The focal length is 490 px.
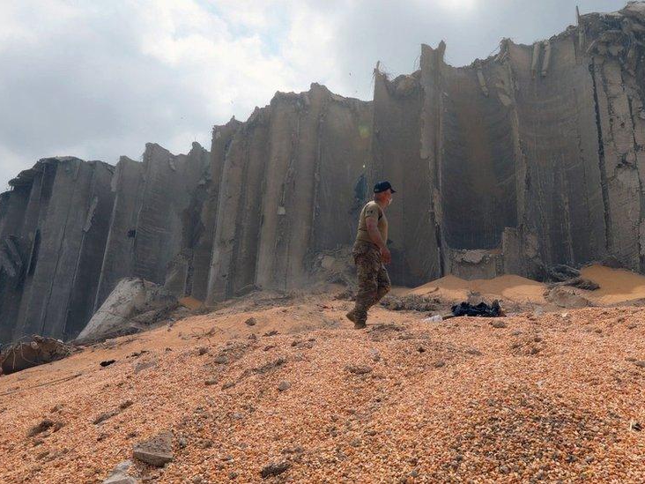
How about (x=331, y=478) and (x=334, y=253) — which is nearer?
(x=331, y=478)

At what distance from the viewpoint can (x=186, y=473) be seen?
226cm

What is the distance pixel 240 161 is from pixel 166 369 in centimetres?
1161

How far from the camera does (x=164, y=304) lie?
14.6 meters

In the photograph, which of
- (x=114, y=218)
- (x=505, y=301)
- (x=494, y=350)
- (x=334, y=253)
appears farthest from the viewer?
(x=114, y=218)

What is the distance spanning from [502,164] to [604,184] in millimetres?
2381

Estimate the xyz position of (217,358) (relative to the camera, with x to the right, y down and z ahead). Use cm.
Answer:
(-84, 93, 401)

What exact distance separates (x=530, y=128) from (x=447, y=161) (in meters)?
2.18

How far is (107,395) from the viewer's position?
12.4ft

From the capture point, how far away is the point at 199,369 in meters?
3.83

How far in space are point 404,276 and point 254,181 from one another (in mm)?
5416

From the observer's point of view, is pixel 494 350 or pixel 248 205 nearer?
pixel 494 350

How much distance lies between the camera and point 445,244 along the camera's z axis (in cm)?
1114

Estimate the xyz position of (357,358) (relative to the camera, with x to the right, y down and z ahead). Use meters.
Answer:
(0.24, 0.80, 3.37)

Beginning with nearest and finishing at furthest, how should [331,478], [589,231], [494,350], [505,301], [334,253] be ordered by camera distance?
[331,478]
[494,350]
[505,301]
[589,231]
[334,253]

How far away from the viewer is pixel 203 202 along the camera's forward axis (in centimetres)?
1737

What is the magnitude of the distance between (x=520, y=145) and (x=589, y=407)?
10.0 metres

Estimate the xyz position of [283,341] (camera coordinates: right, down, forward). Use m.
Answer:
(-0.33, 0.86, 4.28)

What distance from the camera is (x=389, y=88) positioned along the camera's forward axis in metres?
13.5

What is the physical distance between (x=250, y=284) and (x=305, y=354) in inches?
389

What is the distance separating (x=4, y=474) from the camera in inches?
107

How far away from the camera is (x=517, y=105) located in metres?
11.9

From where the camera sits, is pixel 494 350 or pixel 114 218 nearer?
pixel 494 350
